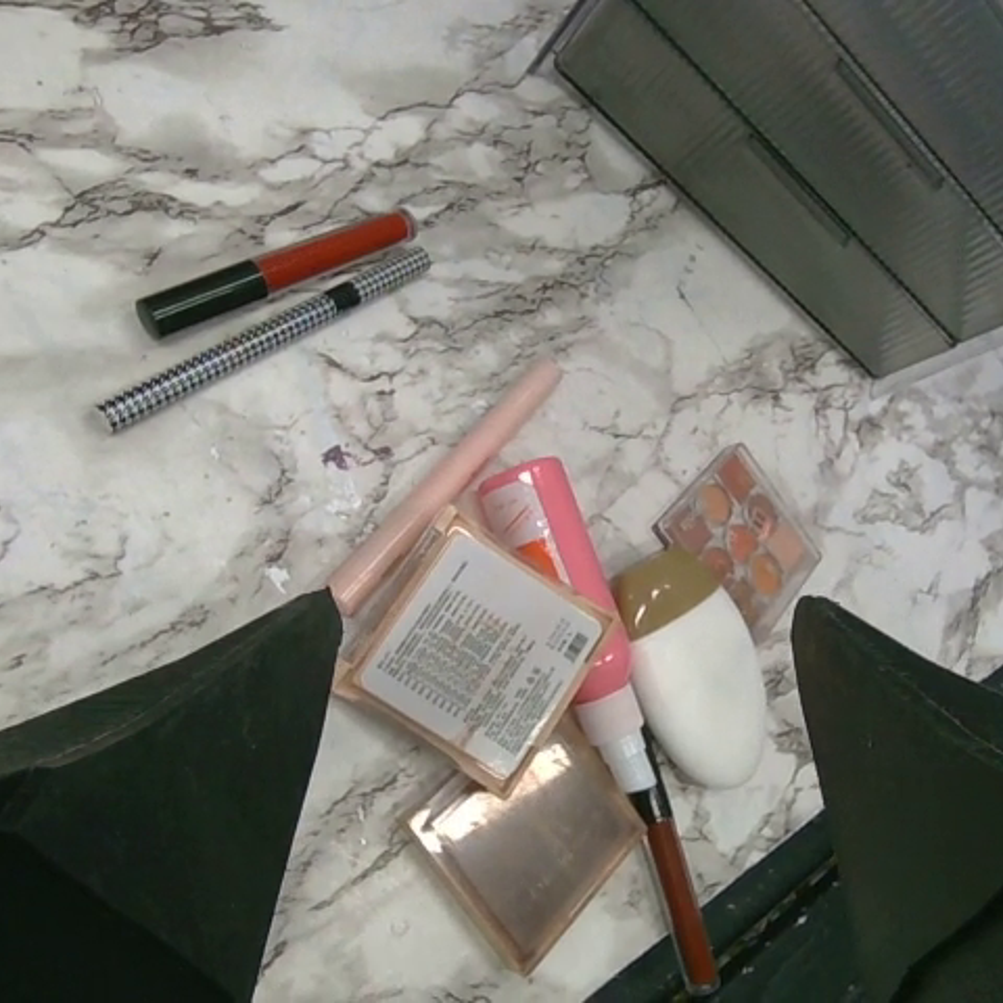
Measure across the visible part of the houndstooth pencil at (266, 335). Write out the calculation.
Actual size ≈ 12.7 cm
Opposite edges: (104, 420), (425, 254)
Size in pixels = √((425 - 104)² + (420 - 254)²) = 361 px
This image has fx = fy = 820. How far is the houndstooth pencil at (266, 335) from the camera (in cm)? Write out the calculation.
Depth = focal length × actual size / size in pixels = 820 × 12.7 / 361 = 28.8 cm
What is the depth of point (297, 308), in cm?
27.8
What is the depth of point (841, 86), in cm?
33.8
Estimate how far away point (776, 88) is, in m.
0.35
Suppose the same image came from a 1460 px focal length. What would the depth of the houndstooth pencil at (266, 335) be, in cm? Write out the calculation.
Depth = focal length × actual size / size in pixels = 1460 × 12.7 / 361 = 51.4 cm
